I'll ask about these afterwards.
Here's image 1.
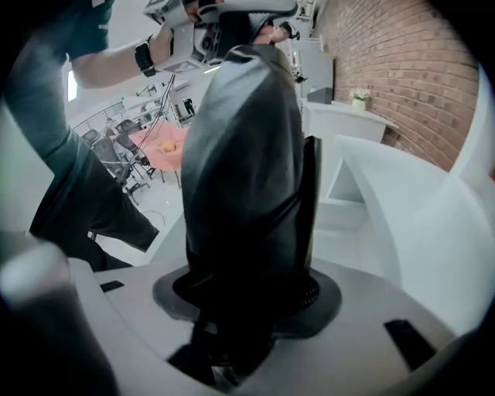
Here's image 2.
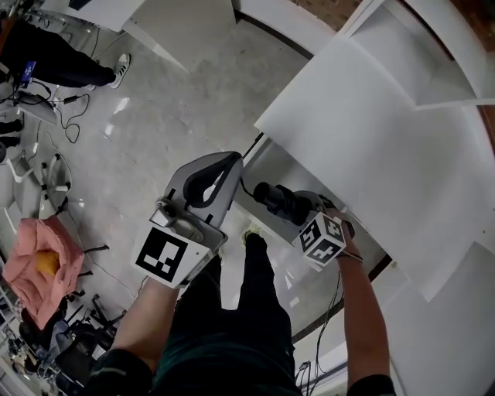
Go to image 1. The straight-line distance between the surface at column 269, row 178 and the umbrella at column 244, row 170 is 15 mm.
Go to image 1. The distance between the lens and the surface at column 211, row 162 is 66 mm.
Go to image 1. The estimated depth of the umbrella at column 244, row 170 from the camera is 66 mm.
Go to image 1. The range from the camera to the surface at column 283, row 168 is 69 mm.
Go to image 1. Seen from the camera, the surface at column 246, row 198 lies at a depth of 70 mm.
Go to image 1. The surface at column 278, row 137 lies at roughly 65 mm from the camera.
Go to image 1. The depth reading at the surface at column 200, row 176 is 67 mm.
